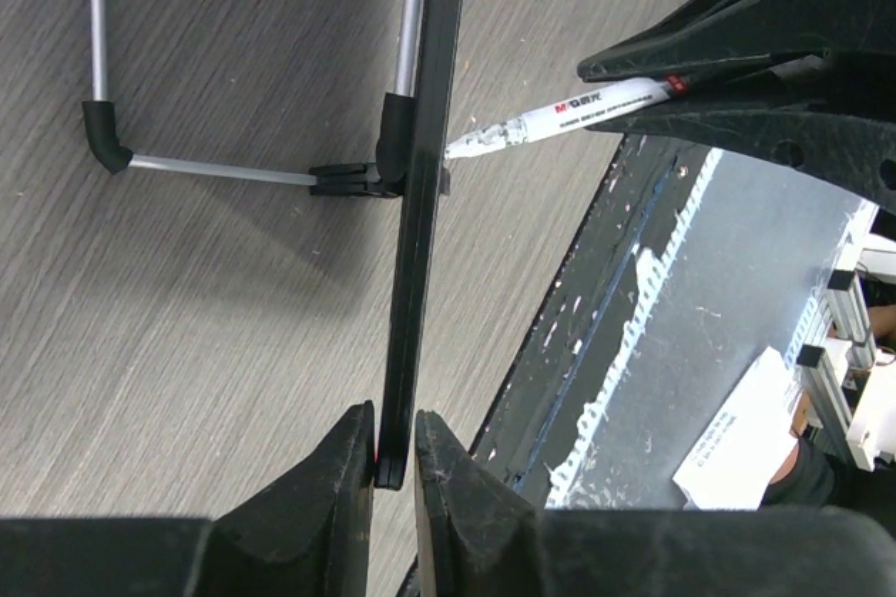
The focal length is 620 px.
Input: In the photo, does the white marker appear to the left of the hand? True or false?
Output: false
